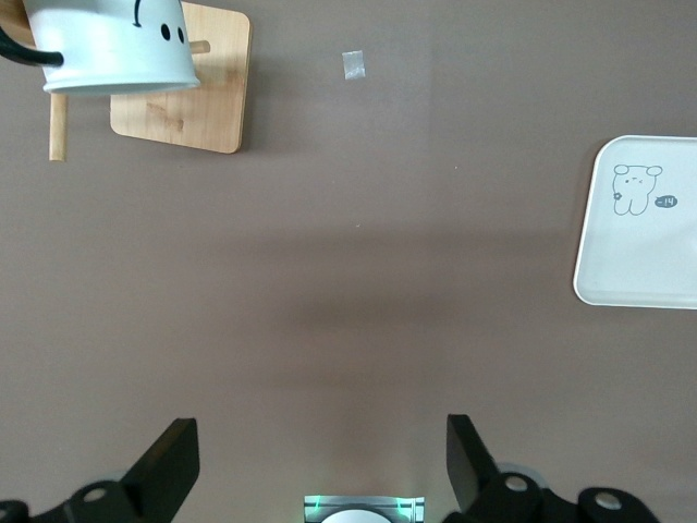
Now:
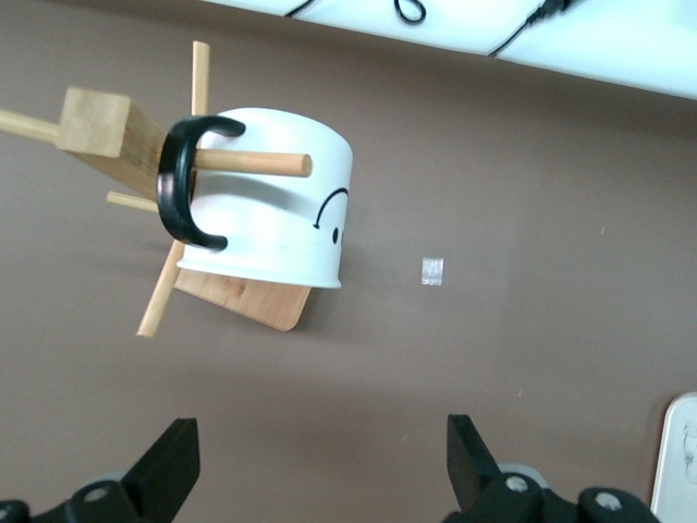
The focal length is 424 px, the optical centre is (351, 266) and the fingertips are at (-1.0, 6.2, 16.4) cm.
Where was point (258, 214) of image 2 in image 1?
[76, 22]
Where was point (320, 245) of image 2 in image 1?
[151, 43]
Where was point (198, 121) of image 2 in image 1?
out of view
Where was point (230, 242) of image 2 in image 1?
[65, 56]
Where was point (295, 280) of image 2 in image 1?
[134, 79]
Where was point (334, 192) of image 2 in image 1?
out of view
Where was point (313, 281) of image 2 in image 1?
[153, 77]
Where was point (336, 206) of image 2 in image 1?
[155, 1]
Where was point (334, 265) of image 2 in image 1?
[179, 61]
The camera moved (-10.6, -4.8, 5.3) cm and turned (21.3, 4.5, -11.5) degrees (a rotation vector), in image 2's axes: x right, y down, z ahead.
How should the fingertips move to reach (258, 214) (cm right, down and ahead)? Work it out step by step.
Same point in image 1: (76, 22)
Lens distortion: small
Without the rotation = (76, 22) rotated by (-21.3, -4.5, 11.5) degrees = (107, 149)
Parallax in x = 107 - 258 = -151 px
Pixels from centre = 107 - 351 = -244 px
Depth = (focal length * move right - pixels from centre * move ahead) / parallax = (424 * (-10.6) - (-244) * 5.3) / (-151) = (-4494.4 - (-1293.2)) / (-151) = -3201.2 / (-151) = 21.2 cm
Right of the camera = (x - centre x) * depth / focal length = (258 - 351) * 21.2 / 424 = -4.6 cm
Down from the camera = (y - centre y) * depth / focal length = (214 - 266) * 21.2 / 424 = -2.6 cm
Offset = (right, down, depth) - fingertips = (-4.6, -2.6, 21.2) - (-1.0, 6.2, 16.4) = (-3.6, -8.8, 4.8) cm
Would closing now pinch that exact spot? no
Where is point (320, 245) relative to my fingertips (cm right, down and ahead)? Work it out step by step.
Same point in image 1: (151, 43)
Lens distortion: small
Without the rotation = (151, 43) rotated by (-21.3, -4.5, 11.5) degrees = (167, 179)
Parallax in x = 167 - 320 = -153 px
Pixels from centre = 167 - 351 = -184 px
Depth = (focal length * move right - pixels from centre * move ahead) / parallax = (424 * (-10.6) - (-184) * 5.3) / (-153) = (-4494.4 - (-975.2)) / (-153) = -3519.2 / (-153) = 23.0 cm
Right of the camera = (x - centre x) * depth / focal length = (320 - 351) * 23.0 / 424 = -1.7 cm
Down from the camera = (y - centre y) * depth / focal length = (245 - 266) * 23.0 / 424 = -1.1 cm
Offset = (right, down, depth) - fingertips = (-1.7, -1.1, 23.0) - (-1.0, 6.2, 16.4) = (-0.7, -7.3, 6.6) cm
Would closing now pinch that exact spot? no
